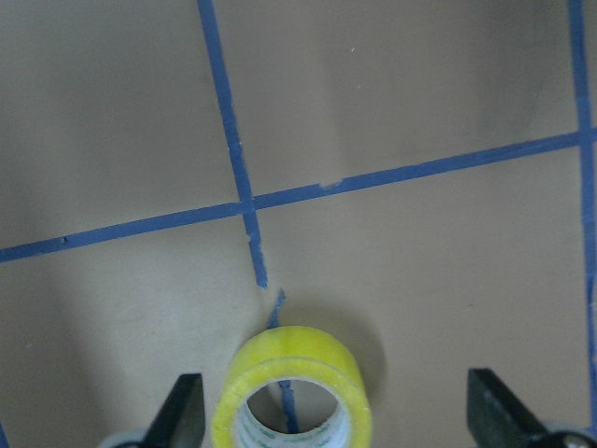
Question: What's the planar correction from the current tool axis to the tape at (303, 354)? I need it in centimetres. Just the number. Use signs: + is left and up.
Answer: (1.1, -4.3)

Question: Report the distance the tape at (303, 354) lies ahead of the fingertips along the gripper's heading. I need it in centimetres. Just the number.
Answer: 12.8

